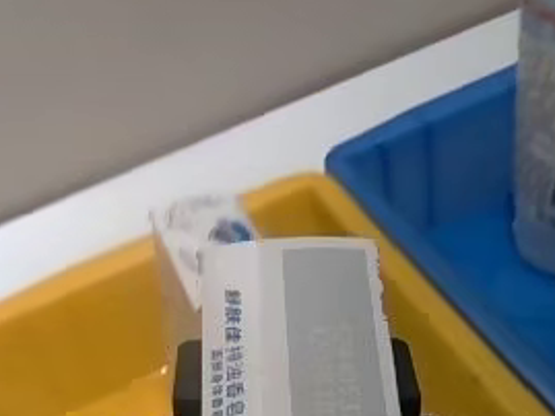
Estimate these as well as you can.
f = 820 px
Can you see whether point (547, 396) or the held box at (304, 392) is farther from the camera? point (547, 396)
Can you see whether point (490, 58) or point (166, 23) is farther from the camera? point (490, 58)
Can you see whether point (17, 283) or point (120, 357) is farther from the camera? point (17, 283)
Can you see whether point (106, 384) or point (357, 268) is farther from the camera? point (106, 384)
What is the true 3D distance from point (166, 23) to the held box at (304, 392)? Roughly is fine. about 36 cm
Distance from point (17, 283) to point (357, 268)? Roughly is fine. about 31 cm
